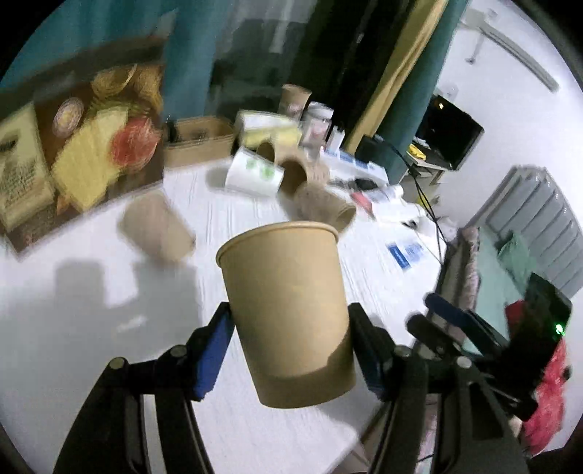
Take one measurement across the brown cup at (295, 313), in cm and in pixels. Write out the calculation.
Physical span ≈ 5.3 cm
Edge pixels: (235, 322), (346, 307)
Apparent span = √((346 - 235)² + (322 - 307)²) = 112 px
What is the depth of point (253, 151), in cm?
42.7
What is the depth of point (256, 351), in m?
0.092
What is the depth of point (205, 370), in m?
0.070
